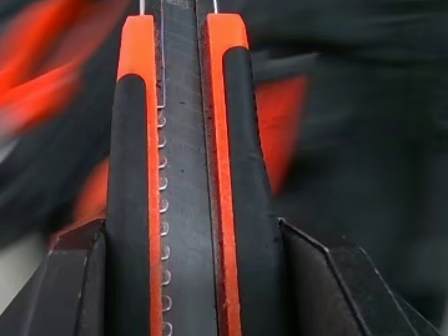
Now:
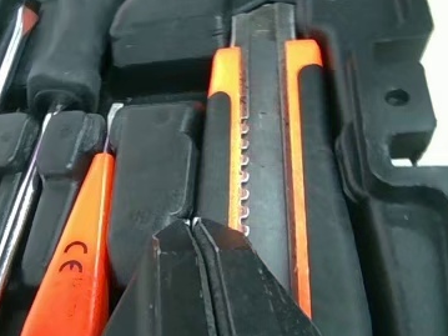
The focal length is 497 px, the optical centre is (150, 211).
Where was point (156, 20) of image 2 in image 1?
[305, 14]
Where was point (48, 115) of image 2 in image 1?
hidden
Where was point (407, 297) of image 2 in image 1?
[432, 184]
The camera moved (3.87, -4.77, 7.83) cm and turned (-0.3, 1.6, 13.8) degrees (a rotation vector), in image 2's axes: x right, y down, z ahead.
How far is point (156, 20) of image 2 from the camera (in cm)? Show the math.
Match in image 1: (305, 14)
Lens distortion: small
Corrected for the turn = (305, 14) rotated by (0.3, -1.6, -13.8) degrees = (239, -17)
Parallax in x = 239 - 156 = 83 px
Pixels from centre = 239 - 150 = 89 px
Depth = (focal length × move right - pixels from centre × move ahead) / parallax = (497 × 3.87 - 89 × 7.83) / 83 = (1923.39 - 696.87) / 83 = 1226.52 / 83 = 14.8 cm
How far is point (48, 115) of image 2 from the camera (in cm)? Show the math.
Match in image 1: hidden, so can't triangulate
Estimated depth ≈ 14.3 cm
